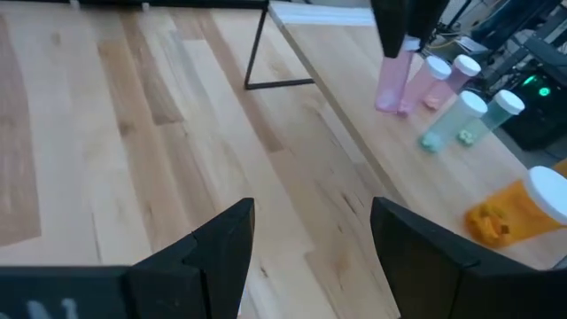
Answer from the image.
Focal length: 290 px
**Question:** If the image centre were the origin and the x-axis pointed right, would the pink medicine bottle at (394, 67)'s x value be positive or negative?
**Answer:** positive

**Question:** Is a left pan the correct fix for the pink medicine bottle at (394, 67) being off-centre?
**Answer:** no

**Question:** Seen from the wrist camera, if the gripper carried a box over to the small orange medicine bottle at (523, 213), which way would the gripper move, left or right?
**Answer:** right

